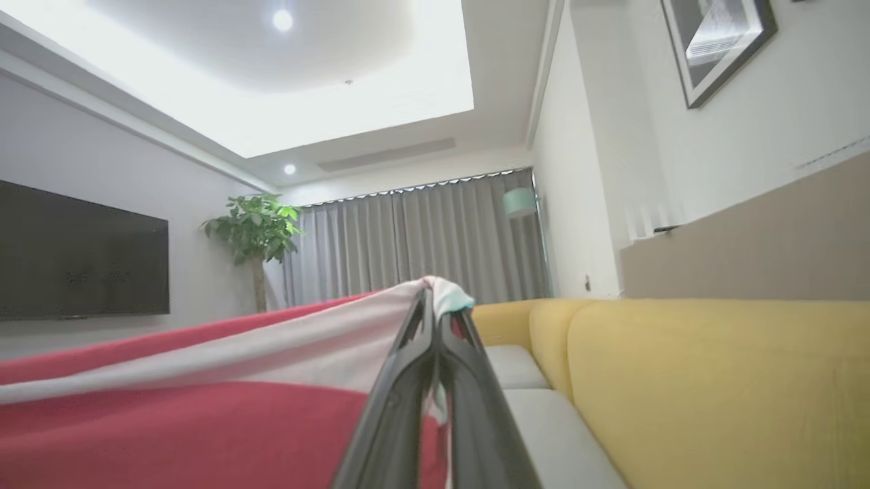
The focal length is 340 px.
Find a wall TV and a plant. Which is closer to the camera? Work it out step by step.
Wall TV: pixel (82, 252), depth: about 190.0 cm
Plant: pixel (255, 231), depth: about 302.7 cm
Depths: 190.0 < 302.7
Answer: wall TV
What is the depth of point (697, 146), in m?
1.26
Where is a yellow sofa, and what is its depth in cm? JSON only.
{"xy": [679, 379], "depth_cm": 49.5}
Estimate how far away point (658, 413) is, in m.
0.56
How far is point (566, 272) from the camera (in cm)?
255.4
